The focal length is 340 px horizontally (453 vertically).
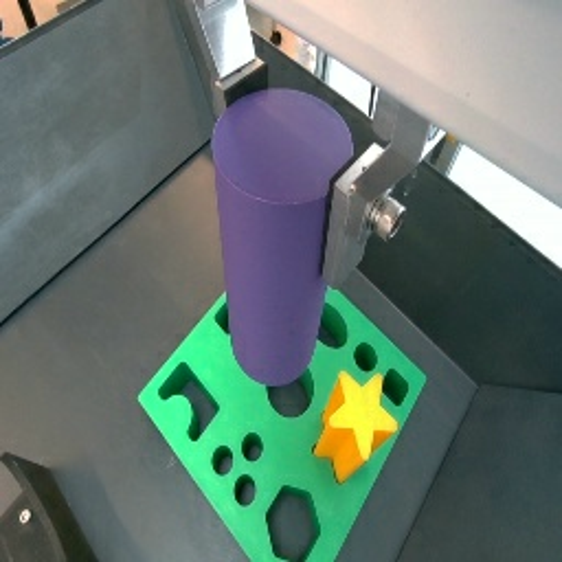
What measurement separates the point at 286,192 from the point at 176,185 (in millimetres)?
477

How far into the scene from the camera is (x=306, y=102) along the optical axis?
0.451 ft

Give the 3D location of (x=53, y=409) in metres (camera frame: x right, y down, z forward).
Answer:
(-0.268, 0.117, 0.412)

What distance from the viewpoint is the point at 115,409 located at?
1.359ft

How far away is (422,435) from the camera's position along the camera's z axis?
0.410 metres

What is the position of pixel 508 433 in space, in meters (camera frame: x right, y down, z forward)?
(0.254, 0.125, 0.369)

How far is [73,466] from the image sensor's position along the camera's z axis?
389mm

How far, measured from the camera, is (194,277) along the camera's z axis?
0.487 m

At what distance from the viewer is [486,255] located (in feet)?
1.200

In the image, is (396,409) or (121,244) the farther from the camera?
(121,244)

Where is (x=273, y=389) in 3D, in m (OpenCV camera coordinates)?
(-0.002, 0.101, 0.426)

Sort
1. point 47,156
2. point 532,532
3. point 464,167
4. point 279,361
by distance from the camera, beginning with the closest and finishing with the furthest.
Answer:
point 279,361
point 532,532
point 47,156
point 464,167

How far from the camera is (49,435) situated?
1.315ft

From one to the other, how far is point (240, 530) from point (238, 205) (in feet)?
0.940

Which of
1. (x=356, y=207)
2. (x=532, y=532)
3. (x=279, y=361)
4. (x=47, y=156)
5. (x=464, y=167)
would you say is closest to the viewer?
(x=356, y=207)

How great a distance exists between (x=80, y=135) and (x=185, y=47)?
200 mm

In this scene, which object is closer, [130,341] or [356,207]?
[356,207]

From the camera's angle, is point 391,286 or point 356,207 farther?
point 391,286

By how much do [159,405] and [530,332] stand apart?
0.400m

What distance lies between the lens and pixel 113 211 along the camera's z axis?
513 mm

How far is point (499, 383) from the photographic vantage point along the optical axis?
1.352ft

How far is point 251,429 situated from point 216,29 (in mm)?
300

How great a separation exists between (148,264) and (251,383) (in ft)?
0.720
